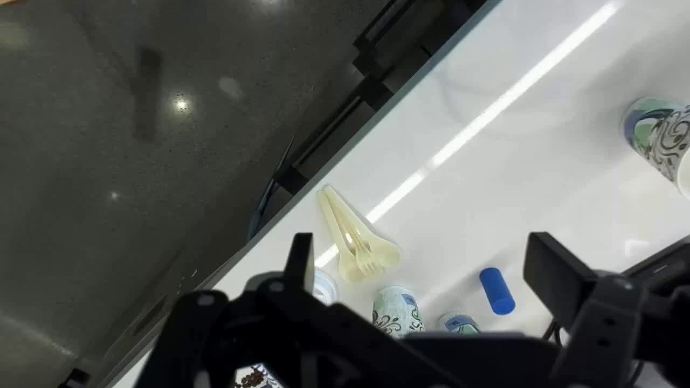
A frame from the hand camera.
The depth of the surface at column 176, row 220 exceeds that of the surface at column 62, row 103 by 21 centimeters.
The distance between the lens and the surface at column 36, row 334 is 189 centimeters.
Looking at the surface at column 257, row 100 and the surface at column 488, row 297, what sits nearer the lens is the surface at column 488, row 297.
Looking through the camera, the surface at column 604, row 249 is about 53 centimeters away.
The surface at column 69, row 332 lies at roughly 187 centimeters from the camera.
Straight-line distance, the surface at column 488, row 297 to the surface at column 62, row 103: 149 centimeters.
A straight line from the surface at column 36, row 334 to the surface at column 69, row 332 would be 17 centimeters long.
